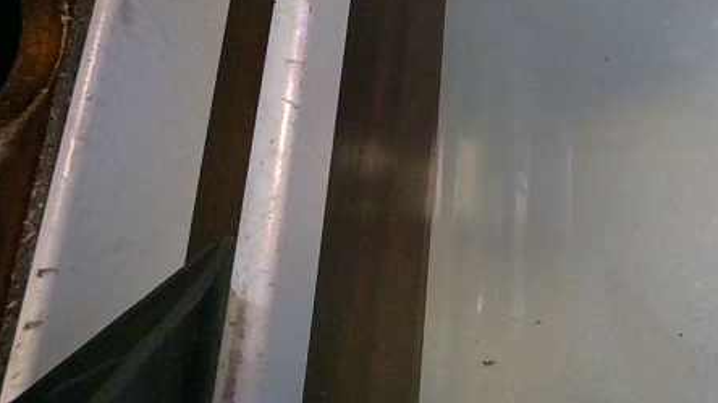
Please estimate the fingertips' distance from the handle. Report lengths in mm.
36 millimeters.
